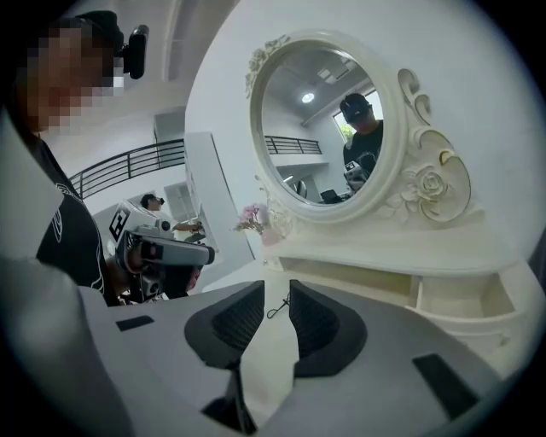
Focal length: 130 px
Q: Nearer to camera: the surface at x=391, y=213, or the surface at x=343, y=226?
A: The surface at x=391, y=213
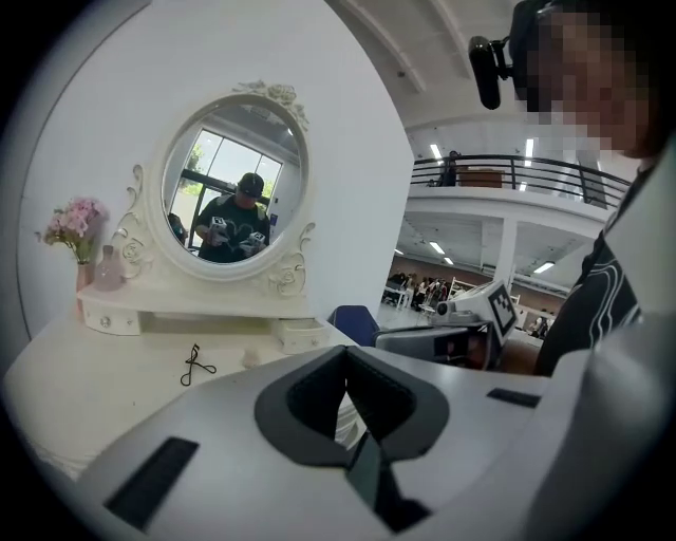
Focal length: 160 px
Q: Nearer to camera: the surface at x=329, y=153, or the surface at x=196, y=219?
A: The surface at x=196, y=219
